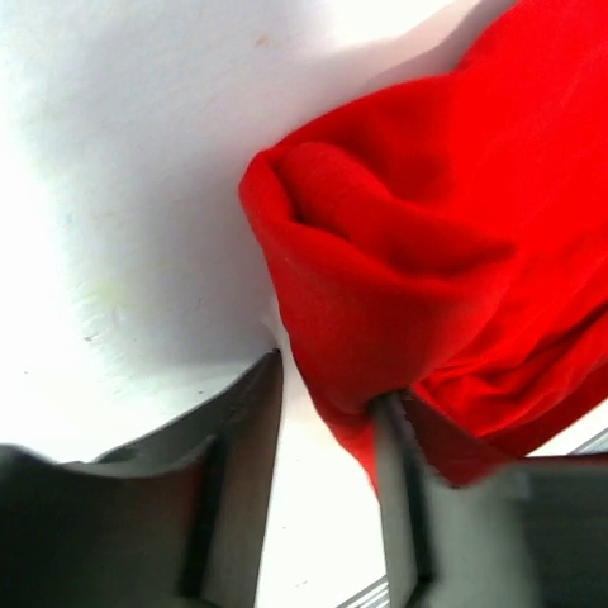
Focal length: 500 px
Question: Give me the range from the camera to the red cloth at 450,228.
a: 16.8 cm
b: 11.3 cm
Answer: b

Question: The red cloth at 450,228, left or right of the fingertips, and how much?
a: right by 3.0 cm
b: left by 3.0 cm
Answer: a

